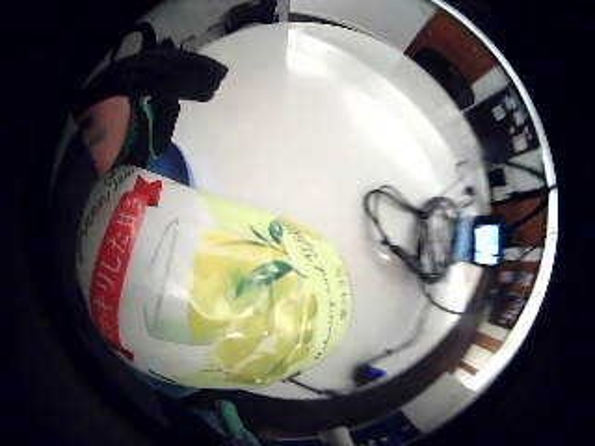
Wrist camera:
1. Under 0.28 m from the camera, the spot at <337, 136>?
Yes.
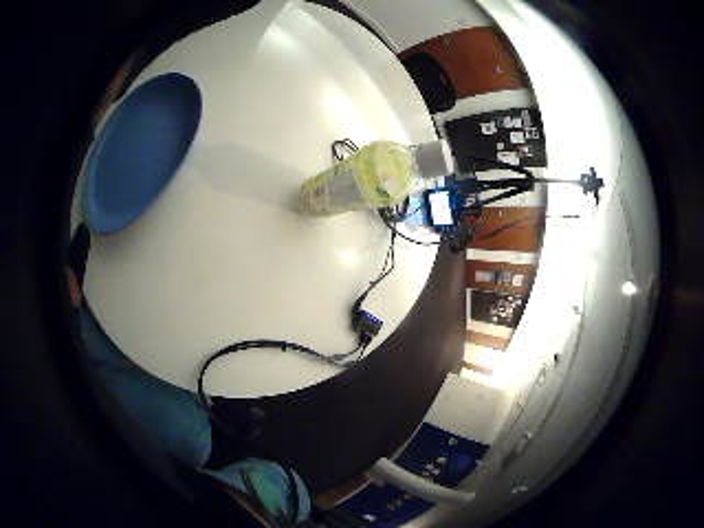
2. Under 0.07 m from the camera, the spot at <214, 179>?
No.
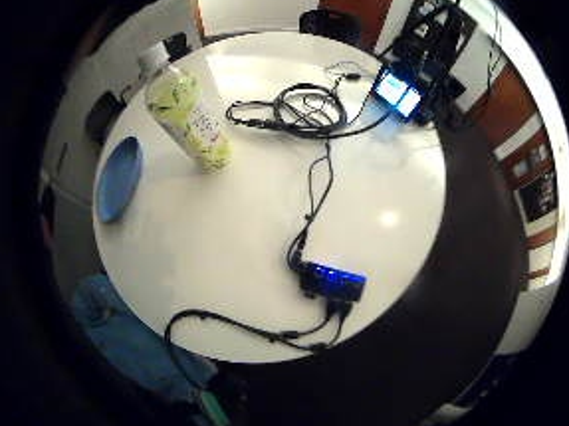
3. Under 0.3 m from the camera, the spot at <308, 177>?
Yes.
